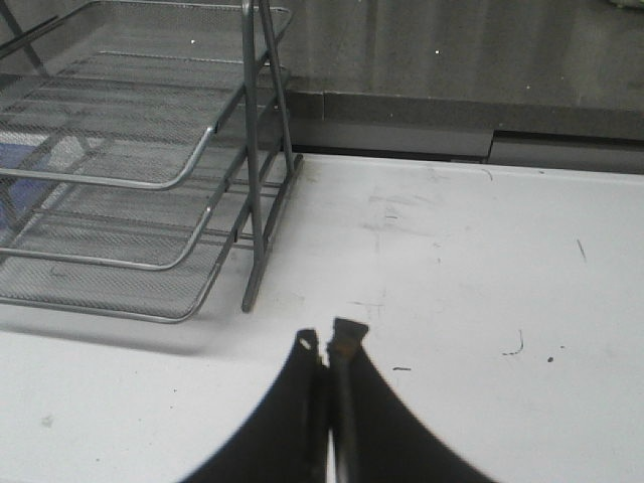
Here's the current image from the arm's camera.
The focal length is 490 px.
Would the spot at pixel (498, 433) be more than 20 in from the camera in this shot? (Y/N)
N
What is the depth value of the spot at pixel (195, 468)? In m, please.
0.363 m
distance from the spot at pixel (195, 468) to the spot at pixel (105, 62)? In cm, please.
42.2 cm
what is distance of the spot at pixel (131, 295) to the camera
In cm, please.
49.0 cm
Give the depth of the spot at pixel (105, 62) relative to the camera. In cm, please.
54.3 cm
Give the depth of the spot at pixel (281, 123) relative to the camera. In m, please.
0.578 m
